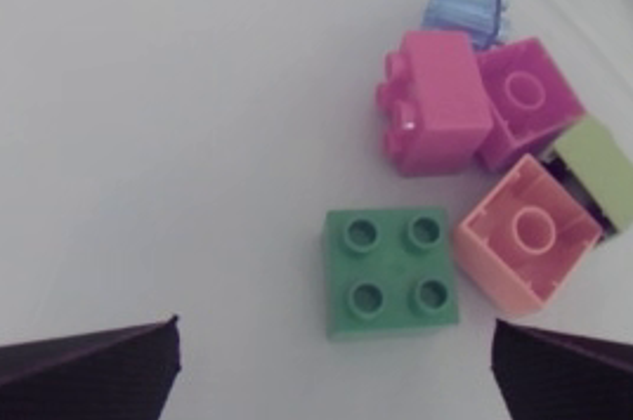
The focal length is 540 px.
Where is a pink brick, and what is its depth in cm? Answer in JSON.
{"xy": [428, 95], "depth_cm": 13.7}
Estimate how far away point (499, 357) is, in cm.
10.5
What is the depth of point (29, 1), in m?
0.17
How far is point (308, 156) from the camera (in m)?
0.16
